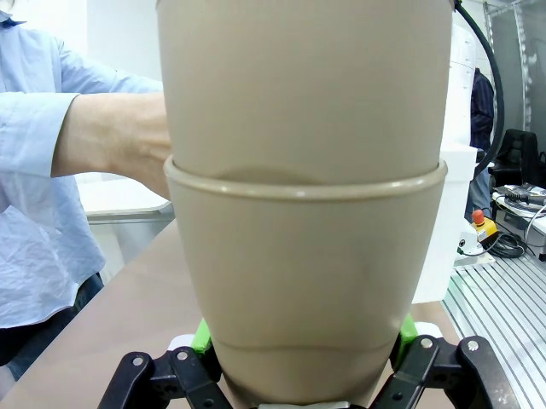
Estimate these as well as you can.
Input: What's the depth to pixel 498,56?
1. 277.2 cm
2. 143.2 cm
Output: 1
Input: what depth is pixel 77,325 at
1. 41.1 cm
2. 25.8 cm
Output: 1
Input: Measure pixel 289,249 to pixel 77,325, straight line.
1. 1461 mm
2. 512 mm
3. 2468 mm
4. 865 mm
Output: 2
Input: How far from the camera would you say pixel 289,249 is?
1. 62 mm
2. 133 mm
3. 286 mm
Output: 1
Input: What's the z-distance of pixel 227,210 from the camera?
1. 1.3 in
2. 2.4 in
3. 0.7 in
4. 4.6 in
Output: 2
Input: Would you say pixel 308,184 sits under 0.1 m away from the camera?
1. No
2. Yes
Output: 2
